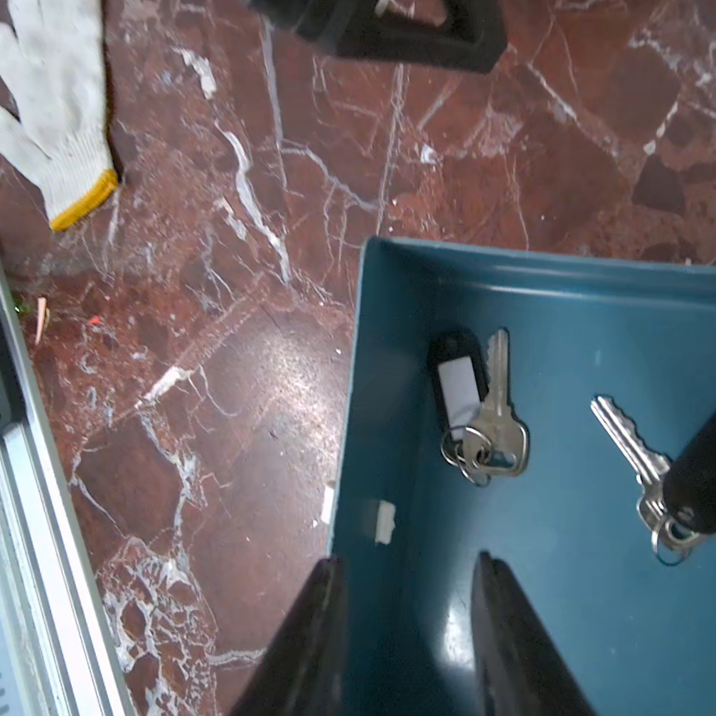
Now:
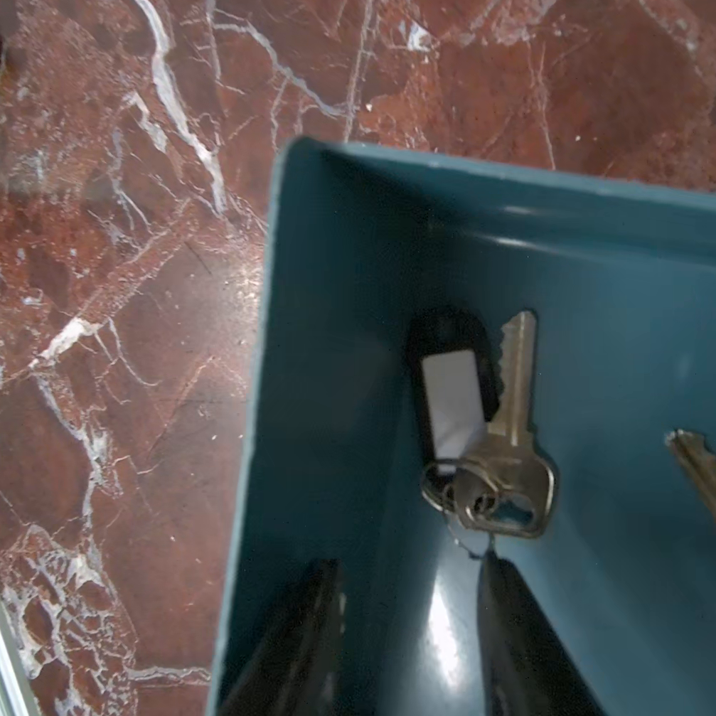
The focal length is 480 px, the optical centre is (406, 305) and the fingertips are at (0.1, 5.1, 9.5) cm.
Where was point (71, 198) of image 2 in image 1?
[172, 277]
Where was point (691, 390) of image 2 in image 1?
[608, 373]
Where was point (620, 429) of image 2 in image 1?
[565, 400]
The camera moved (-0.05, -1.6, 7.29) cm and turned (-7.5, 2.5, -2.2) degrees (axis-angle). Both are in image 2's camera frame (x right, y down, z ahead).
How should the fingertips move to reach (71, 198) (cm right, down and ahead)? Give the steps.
Same point in image 1: (172, 277)
Lens distortion: small
With the camera's turn undone = (172, 277) rotated by (7.5, -2.5, 2.2) degrees = (144, 202)
Disparity in x = 144 - 71 = 73 px
Pixels from centre = 144 - 406 = -262 px
Depth = (focal length * move right - pixels from centre * move ahead) / disparity = (480 * (-0.05) - (-262) * 7.29) / 73 = (-24 - (-1909.98)) / 73 = 1885.98 / 73 = 25.8 cm
Right of the camera: about -18.0 cm
Down from the camera: about -5.4 cm
Offset = (right, down, depth) - fingertips = (-18.0, -5.4, 25.8) - (0.1, 5.1, 9.5) = (-18.1, -10.5, 16.3) cm
Would the fingertips close on that exact spot? no
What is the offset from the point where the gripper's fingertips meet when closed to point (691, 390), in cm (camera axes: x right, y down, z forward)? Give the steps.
Same point in image 1: (608, 373)
Lens distortion: small
With the camera's turn undone = (608, 373) rotated by (7.5, -2.5, 2.2) degrees = (580, 316)
Disparity in x = 580 - 691 = -111 px
Pixels from centre = 580 - 406 = 174 px
Depth = (focal length * move right - pixels from centre * move ahead) / disparity = (480 * (-0.05) - 174 * 7.29) / (-111) = (-24 - 1268.46) / (-111) = -1292.46 / (-111) = 11.6 cm
Right of the camera: about 6.9 cm
Down from the camera: about 1.9 cm
Offset = (right, down, depth) - fingertips = (6.9, 1.9, 11.6) - (0.1, 5.1, 9.5) = (6.8, -3.2, 2.1) cm
Would the fingertips close on that exact spot? no
